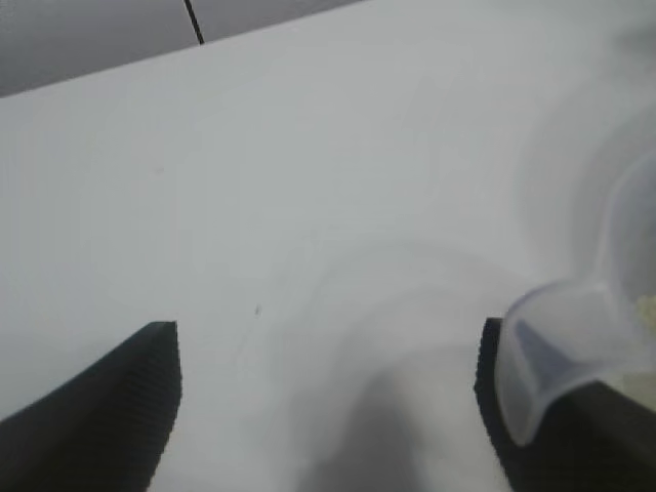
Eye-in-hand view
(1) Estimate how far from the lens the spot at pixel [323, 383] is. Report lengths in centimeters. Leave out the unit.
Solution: 17.3
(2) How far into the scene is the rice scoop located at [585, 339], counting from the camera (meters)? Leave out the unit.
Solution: 0.170
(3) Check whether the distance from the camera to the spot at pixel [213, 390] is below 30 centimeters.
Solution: Yep.
